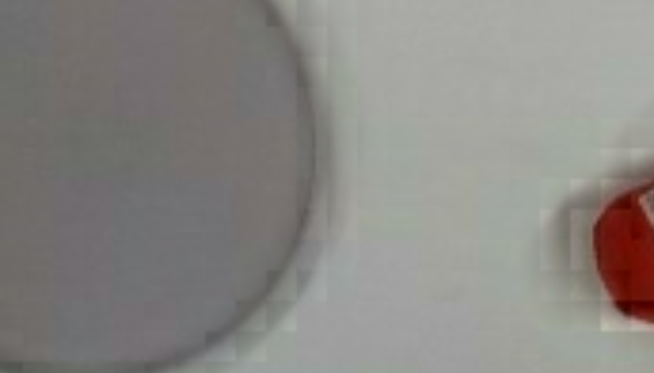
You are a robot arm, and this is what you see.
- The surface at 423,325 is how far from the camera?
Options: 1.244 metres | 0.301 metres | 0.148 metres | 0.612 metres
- 0.612 metres
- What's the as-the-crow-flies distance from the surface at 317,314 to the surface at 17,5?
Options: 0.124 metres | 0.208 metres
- 0.208 metres
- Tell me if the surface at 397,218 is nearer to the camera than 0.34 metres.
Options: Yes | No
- No
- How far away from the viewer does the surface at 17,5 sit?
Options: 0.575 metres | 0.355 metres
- 0.575 metres
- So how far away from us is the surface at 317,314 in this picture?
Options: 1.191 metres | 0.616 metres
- 0.616 metres
